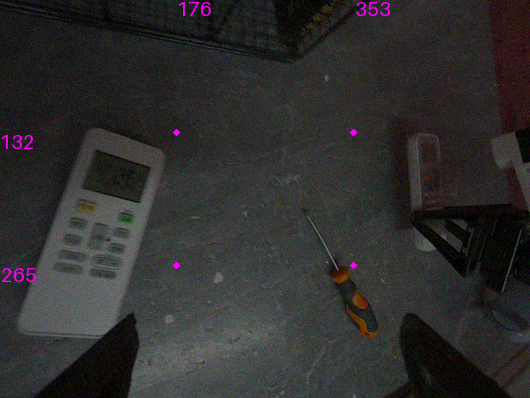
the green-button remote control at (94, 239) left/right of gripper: Left
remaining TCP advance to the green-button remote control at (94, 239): 85 millimetres
